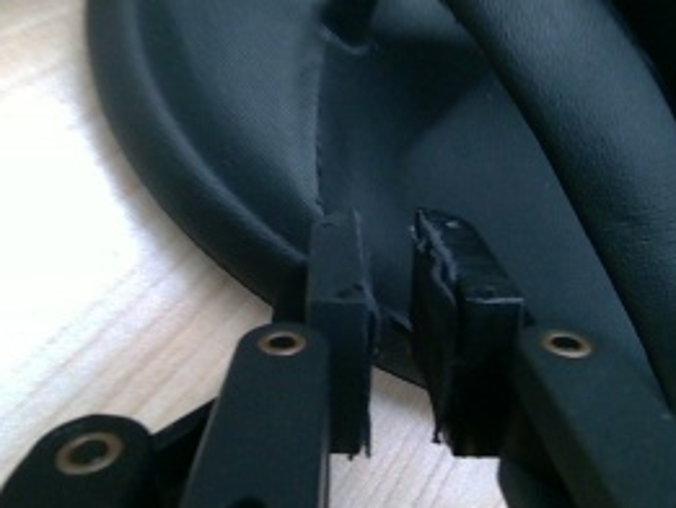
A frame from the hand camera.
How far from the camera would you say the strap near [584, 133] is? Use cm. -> Approx. 8.8 cm.
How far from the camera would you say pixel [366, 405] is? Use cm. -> Approx. 8.2 cm.
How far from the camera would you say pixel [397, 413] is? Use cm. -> Approx. 13.7 cm.
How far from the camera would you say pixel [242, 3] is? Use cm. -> Approx. 12.2 cm.
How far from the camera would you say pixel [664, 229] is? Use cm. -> Approx. 8.9 cm.
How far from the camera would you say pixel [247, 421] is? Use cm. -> Approx. 6.0 cm.
